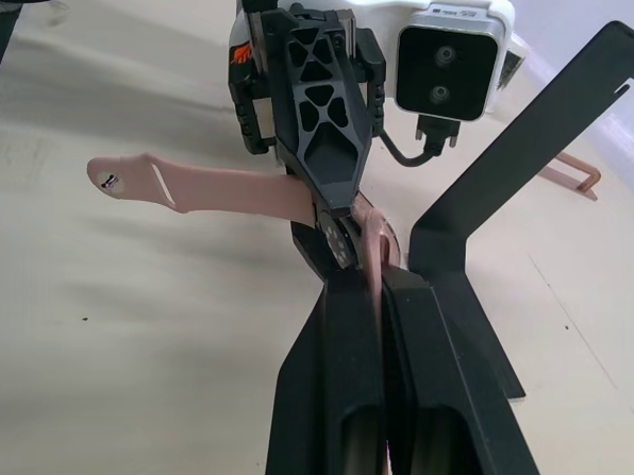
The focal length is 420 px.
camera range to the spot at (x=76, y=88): 0.26 m.
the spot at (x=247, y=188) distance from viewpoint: 0.13 m.
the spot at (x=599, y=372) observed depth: 0.31 m.
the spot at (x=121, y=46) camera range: 0.30 m.
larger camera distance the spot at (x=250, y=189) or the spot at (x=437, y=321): The spot at (x=250, y=189).
